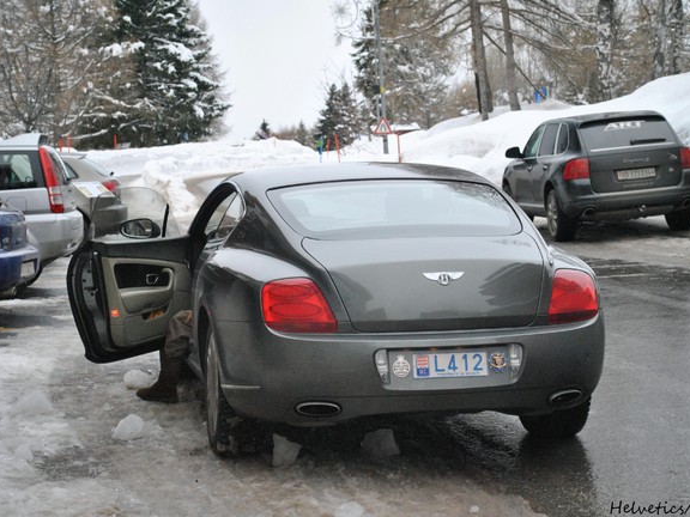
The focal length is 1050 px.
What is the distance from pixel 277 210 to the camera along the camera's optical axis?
4938mm

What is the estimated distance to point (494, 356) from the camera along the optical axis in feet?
14.3

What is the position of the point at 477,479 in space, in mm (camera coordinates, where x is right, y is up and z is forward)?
(566, -945, 4489)

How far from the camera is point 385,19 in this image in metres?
41.8

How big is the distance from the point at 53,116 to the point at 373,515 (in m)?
61.4

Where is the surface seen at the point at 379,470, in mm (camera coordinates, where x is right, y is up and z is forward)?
(151, -943, 4663)

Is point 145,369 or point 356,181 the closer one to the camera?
point 356,181

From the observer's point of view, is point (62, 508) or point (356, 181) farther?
point (356, 181)

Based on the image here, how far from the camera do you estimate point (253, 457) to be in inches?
191

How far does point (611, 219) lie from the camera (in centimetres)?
1421

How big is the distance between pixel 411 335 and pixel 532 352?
530 millimetres

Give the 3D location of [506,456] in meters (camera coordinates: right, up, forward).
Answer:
(0.75, -0.92, 4.86)

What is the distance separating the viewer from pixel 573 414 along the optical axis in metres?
4.98

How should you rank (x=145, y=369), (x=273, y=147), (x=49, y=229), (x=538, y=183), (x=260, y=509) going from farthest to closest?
1. (x=273, y=147)
2. (x=538, y=183)
3. (x=49, y=229)
4. (x=145, y=369)
5. (x=260, y=509)

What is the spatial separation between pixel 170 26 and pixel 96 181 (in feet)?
157

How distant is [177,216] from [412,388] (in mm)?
22063

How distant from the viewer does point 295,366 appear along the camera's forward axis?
4.30 m

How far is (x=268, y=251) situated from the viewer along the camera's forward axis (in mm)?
4719

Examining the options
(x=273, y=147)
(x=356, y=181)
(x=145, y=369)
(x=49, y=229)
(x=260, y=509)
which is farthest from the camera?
(x=273, y=147)

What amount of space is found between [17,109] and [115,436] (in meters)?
50.5

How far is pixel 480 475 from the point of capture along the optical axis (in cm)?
454

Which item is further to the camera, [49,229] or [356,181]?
[49,229]

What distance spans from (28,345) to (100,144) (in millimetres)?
58185
